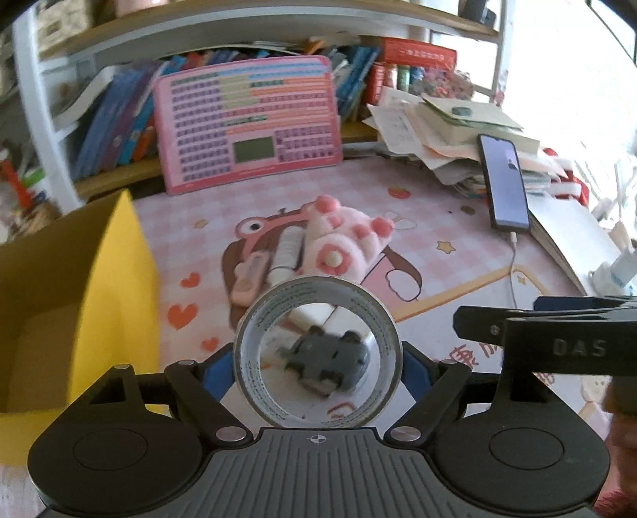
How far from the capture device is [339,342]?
20.3cm

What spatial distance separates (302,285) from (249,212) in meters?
0.295

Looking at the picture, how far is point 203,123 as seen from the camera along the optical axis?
419mm

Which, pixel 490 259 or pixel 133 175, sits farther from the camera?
pixel 133 175

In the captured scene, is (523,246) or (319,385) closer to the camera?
(319,385)

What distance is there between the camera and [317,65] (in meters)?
0.438

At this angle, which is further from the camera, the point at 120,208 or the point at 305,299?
the point at 120,208

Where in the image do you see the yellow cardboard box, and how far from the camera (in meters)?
(80, 287), 0.266 meters

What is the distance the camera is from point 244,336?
5.00 inches

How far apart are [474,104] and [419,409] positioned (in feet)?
1.984

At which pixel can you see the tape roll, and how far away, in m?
(317, 351), 0.199 m

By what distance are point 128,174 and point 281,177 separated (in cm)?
29.3

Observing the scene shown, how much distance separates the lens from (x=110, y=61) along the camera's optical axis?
0.429 meters

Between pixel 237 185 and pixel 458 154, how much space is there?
35.5 cm

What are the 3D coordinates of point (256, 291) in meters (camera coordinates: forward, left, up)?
(0.282, 0.061, -0.016)

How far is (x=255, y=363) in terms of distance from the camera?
131 millimetres

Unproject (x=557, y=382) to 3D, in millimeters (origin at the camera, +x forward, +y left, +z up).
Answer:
(213, -240, -109)

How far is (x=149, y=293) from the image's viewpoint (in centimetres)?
26.0

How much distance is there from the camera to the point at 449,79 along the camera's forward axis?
0.540 meters
